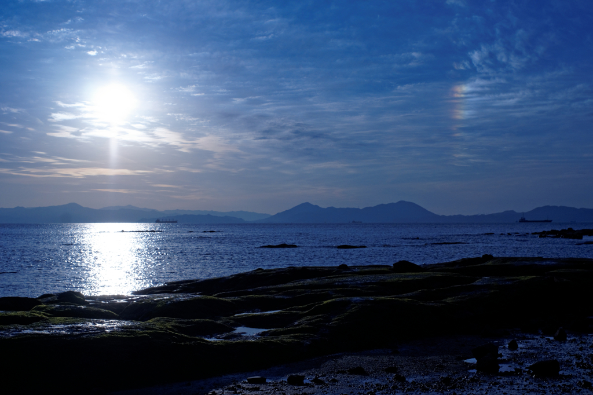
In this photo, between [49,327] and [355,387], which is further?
[49,327]

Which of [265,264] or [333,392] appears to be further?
[265,264]

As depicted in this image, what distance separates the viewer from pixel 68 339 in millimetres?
16047

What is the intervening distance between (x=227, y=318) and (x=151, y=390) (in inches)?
402

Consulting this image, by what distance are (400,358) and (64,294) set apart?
25.2m

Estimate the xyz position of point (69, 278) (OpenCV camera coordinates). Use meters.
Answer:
(-34.46, 12.28, 61.06)

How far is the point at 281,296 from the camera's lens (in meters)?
31.6

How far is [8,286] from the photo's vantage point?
50.4m

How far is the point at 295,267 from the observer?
46312 mm

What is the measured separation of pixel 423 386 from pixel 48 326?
51.3 feet

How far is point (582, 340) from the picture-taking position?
19.7m

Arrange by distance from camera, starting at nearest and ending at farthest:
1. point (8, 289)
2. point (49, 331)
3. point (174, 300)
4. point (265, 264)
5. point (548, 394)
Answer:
point (548, 394) < point (49, 331) < point (174, 300) < point (8, 289) < point (265, 264)

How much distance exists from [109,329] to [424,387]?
42.8 feet

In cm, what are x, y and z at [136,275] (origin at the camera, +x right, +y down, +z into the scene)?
(-2668, 1298, 6694)

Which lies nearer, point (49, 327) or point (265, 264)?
point (49, 327)

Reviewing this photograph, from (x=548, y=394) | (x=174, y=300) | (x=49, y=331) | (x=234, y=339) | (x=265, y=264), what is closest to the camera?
(x=548, y=394)

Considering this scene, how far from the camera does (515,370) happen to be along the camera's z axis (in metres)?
15.3

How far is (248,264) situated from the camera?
74.0 m

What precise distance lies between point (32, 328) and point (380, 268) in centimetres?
3815

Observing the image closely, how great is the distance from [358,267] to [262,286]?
49.5 feet

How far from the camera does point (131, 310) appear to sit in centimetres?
2736

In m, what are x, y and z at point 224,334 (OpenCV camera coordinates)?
(-3.81, 7.29, 21.39)

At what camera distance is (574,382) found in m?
14.0
